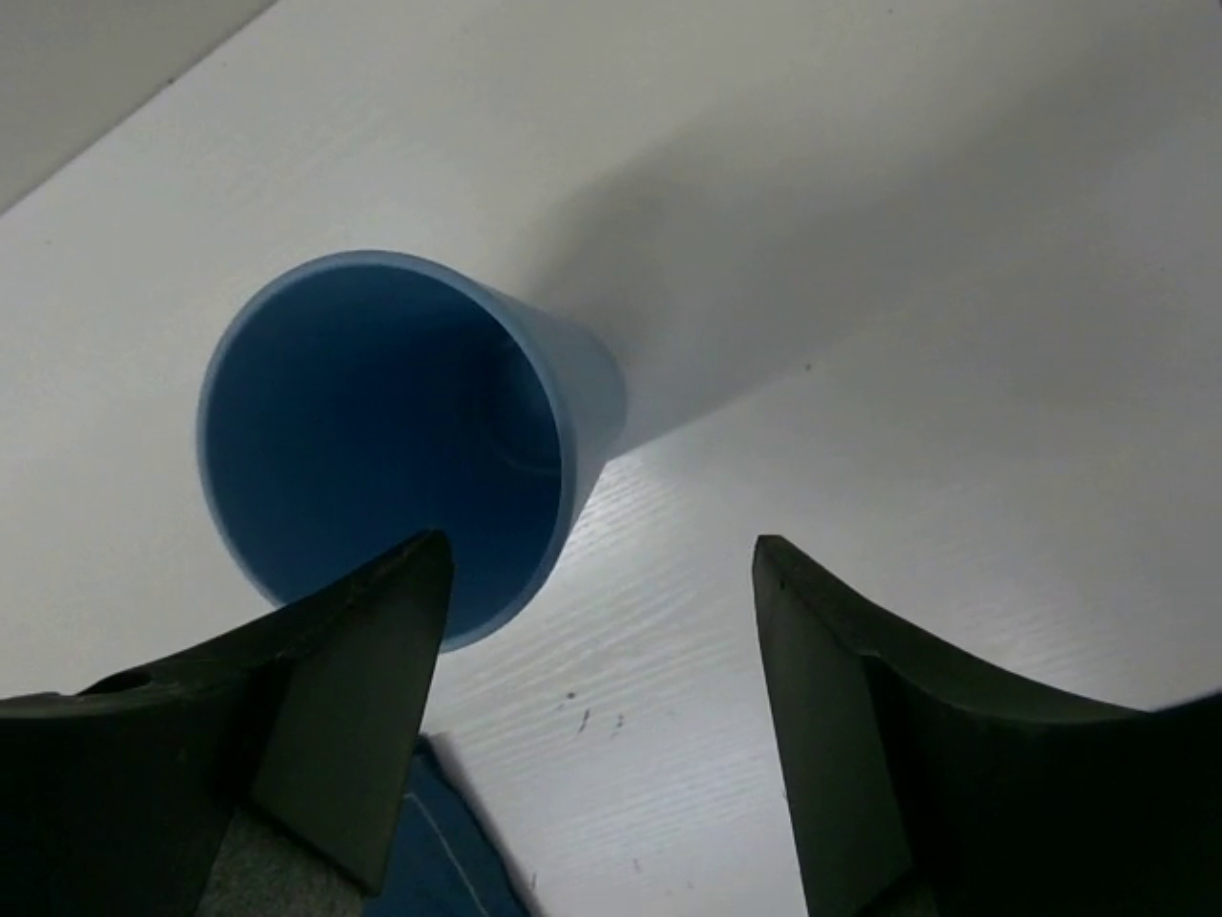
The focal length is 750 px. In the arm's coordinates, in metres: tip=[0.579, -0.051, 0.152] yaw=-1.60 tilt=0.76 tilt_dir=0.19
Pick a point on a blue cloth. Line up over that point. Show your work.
Blue cloth: at (447, 870)
Where the gripper would land: (686, 460)
Offset right in the picture ≈ -0.102 m
Offset up in the picture ≈ -0.181 m
Picture right, in the arm's axes = (cos(yaw), sin(yaw)) = (cos(-1.60), sin(-1.60)) = (-0.029, -1.000)
Picture up, in the arm's axes = (-sin(yaw), cos(yaw)) = (1.000, -0.029)
Move = offset right × picture right + offset up × picture up = -0.102 × (-0.029, -1.000) + (-0.181) × (1.000, -0.029) = (-0.178, 0.107) m
New position = tip + move = (0.579, -0.051) + (-0.178, 0.107) = (0.401, 0.056) m
Length of the move = √((-0.178)² + 0.107²) = 0.208 m
Lined up already (within 0.02 m)? 0.208 ≥ 0.02, so no
